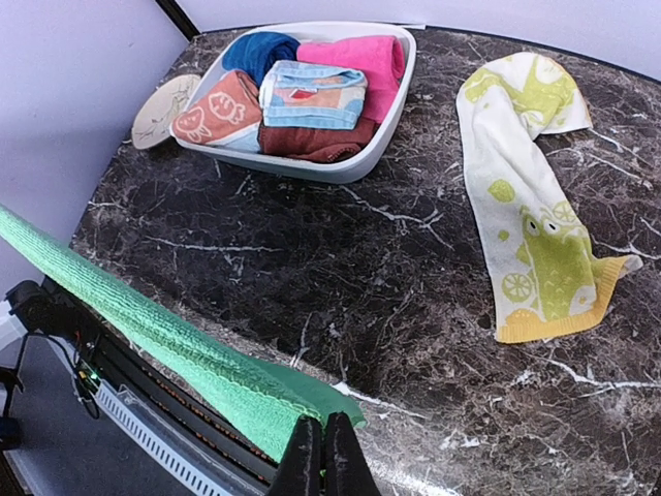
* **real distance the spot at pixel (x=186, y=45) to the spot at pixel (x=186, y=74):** 25.5 cm
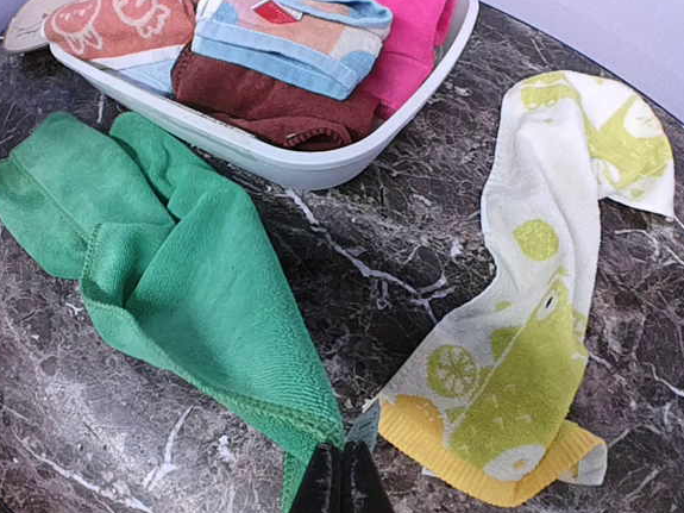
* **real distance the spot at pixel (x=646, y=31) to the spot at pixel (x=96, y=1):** 56.5 cm
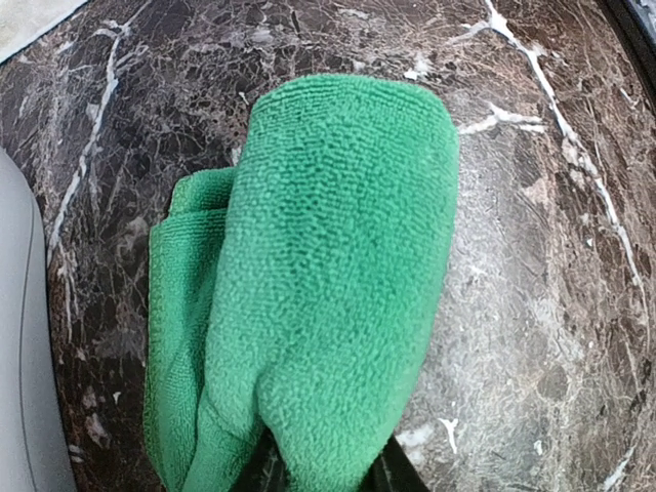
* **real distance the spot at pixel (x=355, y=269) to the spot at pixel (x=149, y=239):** 10.3 cm
